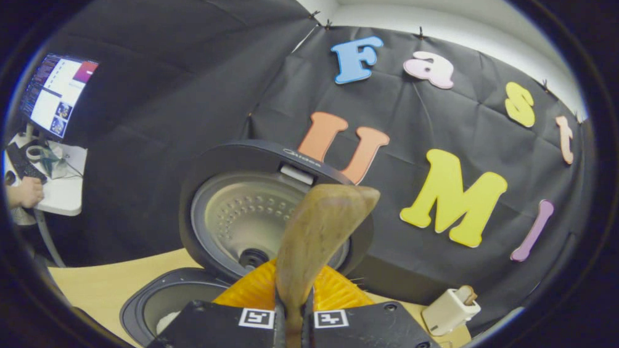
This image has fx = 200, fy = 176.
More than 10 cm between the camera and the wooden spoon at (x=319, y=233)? Nope.
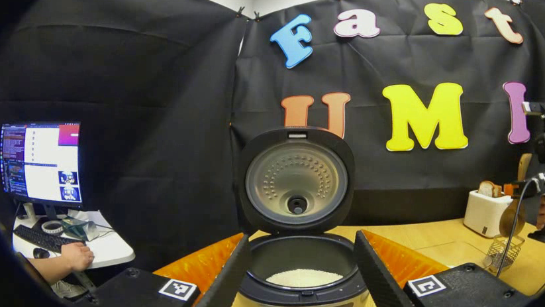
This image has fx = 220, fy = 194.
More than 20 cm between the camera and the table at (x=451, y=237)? Yep.
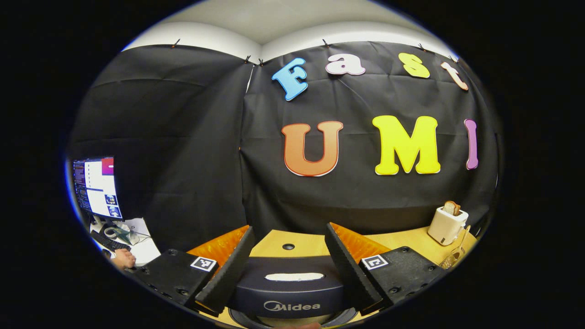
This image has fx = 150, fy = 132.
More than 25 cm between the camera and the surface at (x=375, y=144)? Yep.
